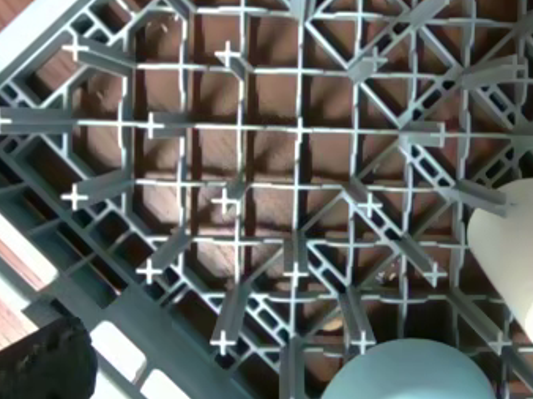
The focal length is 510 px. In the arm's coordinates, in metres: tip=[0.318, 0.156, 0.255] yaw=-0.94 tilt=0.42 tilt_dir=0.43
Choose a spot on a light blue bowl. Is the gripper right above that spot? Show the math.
Light blue bowl: pixel (409, 395)
Spot straight below the gripper: (292, 195)
Gap right in the image ≈ 0.062 m
Gap up in the image ≈ -0.101 m
Image right, in the arm's axes = (cos(yaw), sin(yaw)) = (cos(-0.94), sin(-0.94)) = (0.590, -0.808)
Image up, in the arm's axes = (-sin(yaw), cos(yaw)) = (0.808, 0.590)
Move = gap right * image right + gap up * image up = 0.062 * (0.590, -0.808) + (-0.101) * (0.808, 0.590) = (-0.045, -0.110) m
Target = tip + move = (0.318, 0.156) + (-0.045, -0.110) = (0.273, 0.046) m
Distance to move = sqrt((-0.045)^2 + (-0.110)^2) = 0.119 m
Lined up (within 0.02 m)? 0.119 >= 0.02, so no
